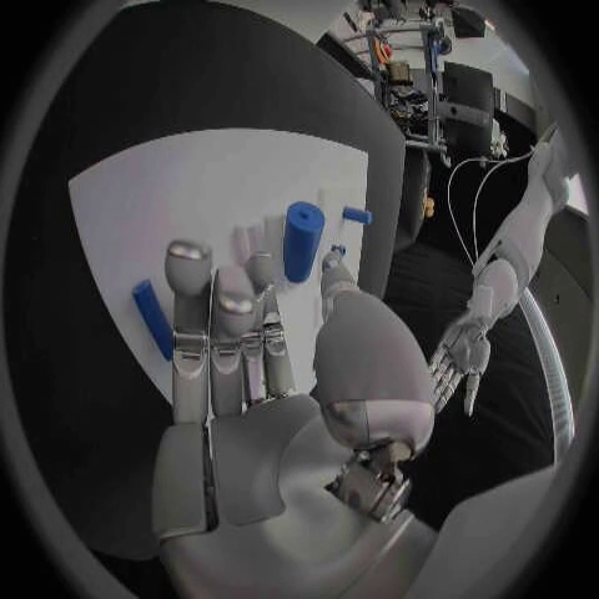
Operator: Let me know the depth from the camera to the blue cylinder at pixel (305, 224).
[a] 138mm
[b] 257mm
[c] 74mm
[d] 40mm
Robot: [a] 138mm
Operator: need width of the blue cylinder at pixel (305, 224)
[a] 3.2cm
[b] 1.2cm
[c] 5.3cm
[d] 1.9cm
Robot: [a] 3.2cm
